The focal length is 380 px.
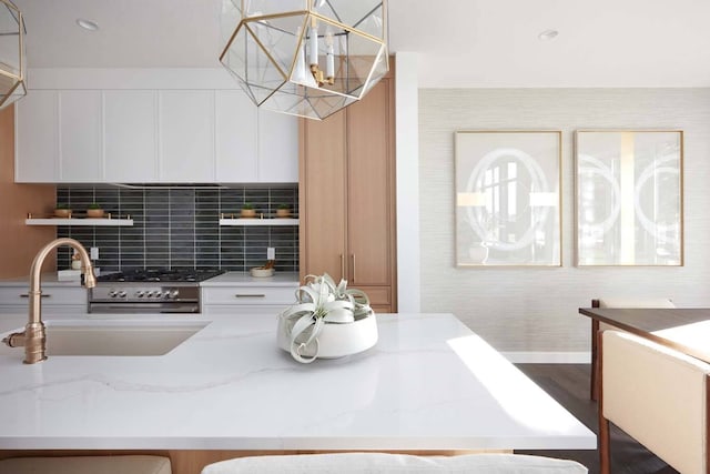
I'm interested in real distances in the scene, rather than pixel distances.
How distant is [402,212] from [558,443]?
7.08 ft

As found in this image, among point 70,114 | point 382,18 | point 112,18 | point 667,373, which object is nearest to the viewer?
point 382,18

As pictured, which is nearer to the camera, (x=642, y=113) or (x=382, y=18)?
(x=382, y=18)

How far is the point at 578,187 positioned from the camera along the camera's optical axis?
3438 mm

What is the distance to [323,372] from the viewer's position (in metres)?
1.01

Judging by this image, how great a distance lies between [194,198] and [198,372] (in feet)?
9.16

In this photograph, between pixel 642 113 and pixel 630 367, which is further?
pixel 642 113

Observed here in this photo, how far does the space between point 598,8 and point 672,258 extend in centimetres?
241

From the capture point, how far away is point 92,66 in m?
3.00

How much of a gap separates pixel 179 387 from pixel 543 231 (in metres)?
3.34

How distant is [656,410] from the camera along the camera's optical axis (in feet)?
4.95

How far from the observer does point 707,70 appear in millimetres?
3137

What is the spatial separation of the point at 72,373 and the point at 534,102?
377 cm

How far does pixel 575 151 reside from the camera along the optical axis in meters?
3.46

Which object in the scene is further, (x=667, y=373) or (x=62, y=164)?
(x=62, y=164)

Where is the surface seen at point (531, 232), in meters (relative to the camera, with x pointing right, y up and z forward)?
(1.60, 0.04, 3.47)

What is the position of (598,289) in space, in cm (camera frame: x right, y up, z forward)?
(220, -47, 347)

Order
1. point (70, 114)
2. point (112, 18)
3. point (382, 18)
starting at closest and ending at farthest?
point (382, 18) → point (112, 18) → point (70, 114)

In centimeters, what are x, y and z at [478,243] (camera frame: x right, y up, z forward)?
(113, -6, 349)

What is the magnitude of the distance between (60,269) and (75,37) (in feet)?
6.58

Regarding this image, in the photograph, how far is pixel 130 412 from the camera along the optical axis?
79 cm

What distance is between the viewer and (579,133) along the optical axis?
135 inches

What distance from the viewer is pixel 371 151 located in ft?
9.32
